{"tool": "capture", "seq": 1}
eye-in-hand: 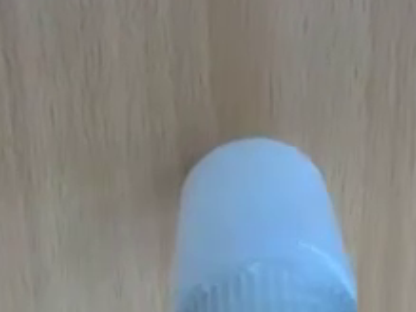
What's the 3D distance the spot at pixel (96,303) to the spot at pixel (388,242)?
3.0 inches
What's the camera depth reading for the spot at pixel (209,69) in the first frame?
5.5 inches
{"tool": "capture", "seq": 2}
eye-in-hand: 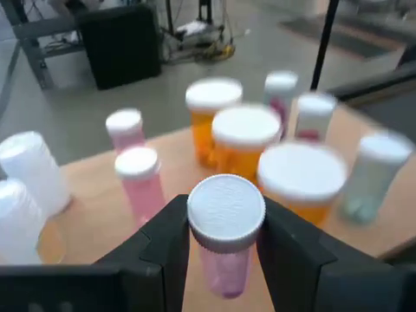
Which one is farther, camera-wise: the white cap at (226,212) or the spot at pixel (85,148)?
the spot at pixel (85,148)
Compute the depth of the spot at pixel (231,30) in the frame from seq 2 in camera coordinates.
139.2 inches
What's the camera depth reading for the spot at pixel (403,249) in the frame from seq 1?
6.1 inches
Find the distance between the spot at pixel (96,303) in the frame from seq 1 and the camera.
6.0 inches
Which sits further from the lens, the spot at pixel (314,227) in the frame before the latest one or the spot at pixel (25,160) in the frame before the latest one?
the spot at pixel (25,160) in the frame before the latest one
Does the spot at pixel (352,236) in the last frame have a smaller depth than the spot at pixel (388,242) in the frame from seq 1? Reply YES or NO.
NO
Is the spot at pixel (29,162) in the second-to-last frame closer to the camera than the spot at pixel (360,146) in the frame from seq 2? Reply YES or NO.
YES
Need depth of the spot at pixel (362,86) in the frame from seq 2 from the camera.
17.1 inches
